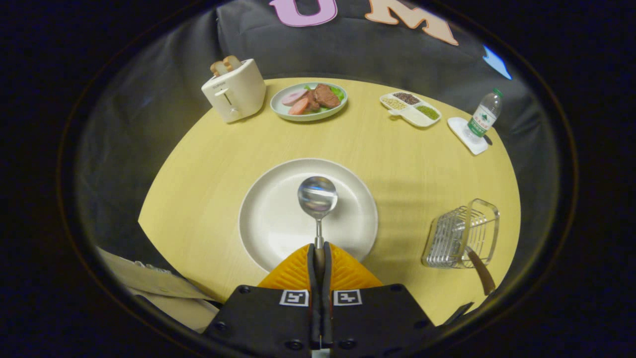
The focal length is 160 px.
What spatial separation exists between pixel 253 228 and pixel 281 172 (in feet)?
0.390

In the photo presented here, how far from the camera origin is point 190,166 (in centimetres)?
35.3

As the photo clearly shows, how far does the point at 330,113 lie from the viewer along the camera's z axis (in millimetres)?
344

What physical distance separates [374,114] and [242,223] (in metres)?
0.402

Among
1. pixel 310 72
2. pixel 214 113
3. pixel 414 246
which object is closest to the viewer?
pixel 414 246

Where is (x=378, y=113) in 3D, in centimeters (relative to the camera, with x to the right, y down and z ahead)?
(14.8, -21.5, 36.6)

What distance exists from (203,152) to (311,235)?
0.395 metres

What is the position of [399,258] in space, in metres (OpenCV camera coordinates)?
(0.123, 0.132, 0.212)

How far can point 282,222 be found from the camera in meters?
0.253

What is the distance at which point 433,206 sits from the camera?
243mm

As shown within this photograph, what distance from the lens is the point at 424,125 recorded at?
31.7 cm

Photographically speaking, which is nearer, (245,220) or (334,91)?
(245,220)

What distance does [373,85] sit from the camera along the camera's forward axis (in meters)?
0.444

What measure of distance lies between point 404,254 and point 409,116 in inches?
14.28

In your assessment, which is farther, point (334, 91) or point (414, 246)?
point (334, 91)

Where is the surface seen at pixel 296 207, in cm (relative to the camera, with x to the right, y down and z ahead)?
(-4.0, 4.1, 26.3)

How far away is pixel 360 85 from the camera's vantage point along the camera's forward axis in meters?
0.445

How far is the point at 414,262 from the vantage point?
20.4 cm

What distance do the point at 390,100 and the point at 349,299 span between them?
492 millimetres

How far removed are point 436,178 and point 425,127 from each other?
0.568ft

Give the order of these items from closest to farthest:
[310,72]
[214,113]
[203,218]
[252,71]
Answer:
[203,218] → [252,71] → [214,113] → [310,72]

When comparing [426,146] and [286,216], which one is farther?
[426,146]

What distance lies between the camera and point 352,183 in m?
0.261
